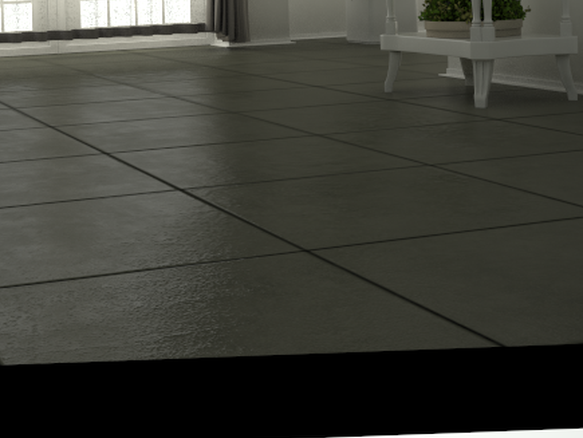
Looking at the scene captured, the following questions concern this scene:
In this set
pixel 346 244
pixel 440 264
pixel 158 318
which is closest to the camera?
pixel 158 318

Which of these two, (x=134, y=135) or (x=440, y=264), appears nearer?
(x=440, y=264)

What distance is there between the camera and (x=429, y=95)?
13.9 feet

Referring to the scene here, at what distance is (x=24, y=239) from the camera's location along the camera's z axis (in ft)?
7.00

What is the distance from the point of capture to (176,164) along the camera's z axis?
9.53ft

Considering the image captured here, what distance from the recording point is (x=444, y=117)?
3.66m

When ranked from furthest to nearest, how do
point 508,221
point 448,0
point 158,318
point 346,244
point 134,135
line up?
point 448,0 → point 134,135 → point 508,221 → point 346,244 → point 158,318

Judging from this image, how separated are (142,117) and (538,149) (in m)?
1.36

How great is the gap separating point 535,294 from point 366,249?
1.14ft

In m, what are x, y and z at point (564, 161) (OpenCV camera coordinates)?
(0.63, -0.14, 2.84)

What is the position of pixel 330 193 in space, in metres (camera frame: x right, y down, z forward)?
(0.08, -0.05, 2.51)

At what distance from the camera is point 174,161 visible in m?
2.94

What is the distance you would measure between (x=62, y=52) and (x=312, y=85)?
2.66 metres

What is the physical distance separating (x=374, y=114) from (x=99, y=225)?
1.68 m

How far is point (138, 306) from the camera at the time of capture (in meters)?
1.71

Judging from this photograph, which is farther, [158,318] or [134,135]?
[134,135]

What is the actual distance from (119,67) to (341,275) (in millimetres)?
4104

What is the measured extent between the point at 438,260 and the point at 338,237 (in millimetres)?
224

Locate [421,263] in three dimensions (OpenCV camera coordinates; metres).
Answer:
(0.20, 0.07, 1.93)

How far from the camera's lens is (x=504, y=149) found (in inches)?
119

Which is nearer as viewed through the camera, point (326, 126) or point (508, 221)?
point (508, 221)

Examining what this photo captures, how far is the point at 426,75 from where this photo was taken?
4.96 metres

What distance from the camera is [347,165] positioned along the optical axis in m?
2.84
